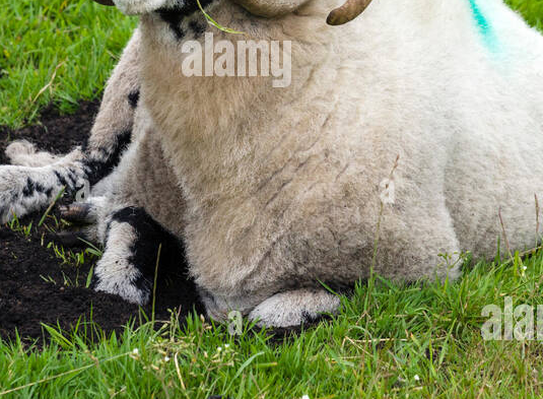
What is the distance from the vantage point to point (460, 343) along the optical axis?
196 inches

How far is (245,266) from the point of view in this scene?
517cm

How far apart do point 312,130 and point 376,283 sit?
2.13 feet

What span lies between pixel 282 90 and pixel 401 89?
0.49 meters

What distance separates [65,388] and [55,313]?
0.60m

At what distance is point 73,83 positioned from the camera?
22.4 ft

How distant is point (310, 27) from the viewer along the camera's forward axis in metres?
5.05

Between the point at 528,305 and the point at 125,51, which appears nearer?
the point at 528,305

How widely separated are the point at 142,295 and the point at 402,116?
124 cm

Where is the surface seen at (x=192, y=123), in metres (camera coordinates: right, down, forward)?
(-0.31, -0.30, 5.13)

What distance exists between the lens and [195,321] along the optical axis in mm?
4952

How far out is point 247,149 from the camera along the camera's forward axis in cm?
510

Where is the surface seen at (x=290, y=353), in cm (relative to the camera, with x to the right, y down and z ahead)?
(7, 54, 472)

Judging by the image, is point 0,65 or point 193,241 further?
point 0,65

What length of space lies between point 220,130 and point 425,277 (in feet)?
3.25

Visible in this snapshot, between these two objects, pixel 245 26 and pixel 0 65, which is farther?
pixel 0 65

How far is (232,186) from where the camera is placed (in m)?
5.17

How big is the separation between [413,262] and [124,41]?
2528 millimetres

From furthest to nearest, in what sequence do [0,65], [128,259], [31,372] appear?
[0,65], [128,259], [31,372]

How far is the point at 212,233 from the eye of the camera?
17.3 feet

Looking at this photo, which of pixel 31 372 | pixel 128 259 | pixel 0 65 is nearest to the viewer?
pixel 31 372

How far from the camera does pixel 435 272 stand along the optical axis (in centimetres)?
524

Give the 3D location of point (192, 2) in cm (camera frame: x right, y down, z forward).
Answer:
(-29, -72, 478)
